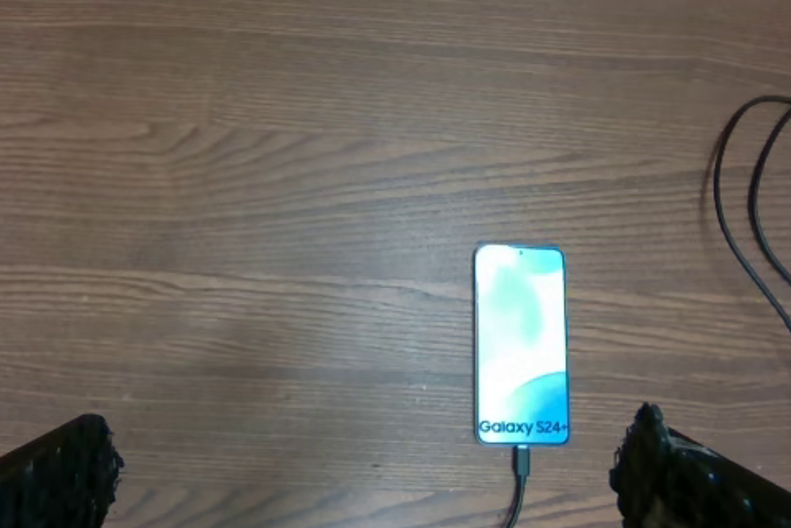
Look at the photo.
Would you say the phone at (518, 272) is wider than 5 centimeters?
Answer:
yes
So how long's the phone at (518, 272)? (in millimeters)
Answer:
Best guess, 158 millimeters.
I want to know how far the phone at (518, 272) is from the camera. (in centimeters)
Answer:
Maybe 44.1 centimeters.
